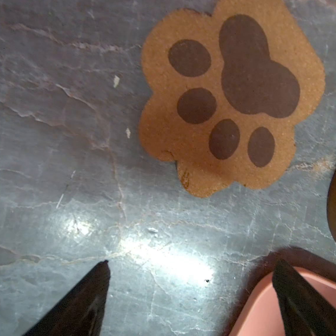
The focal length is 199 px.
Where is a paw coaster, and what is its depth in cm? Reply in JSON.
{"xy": [232, 99], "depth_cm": 13.2}
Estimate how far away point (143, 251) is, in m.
0.14
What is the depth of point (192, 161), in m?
0.13
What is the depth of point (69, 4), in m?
0.11
